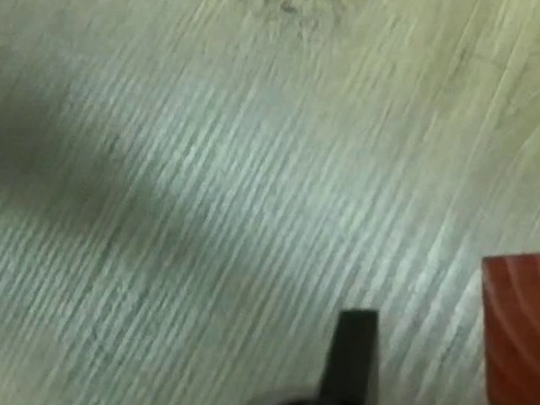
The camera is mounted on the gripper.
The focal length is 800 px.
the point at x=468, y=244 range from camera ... 0.247 m
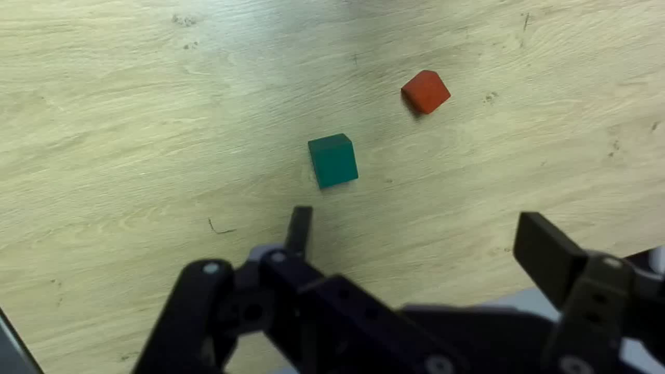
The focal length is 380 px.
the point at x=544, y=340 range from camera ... 0.087 m
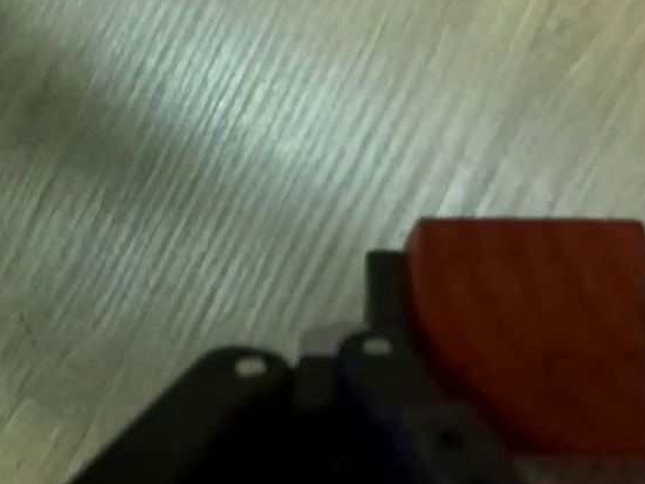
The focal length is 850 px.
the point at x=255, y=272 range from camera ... 0.212 m
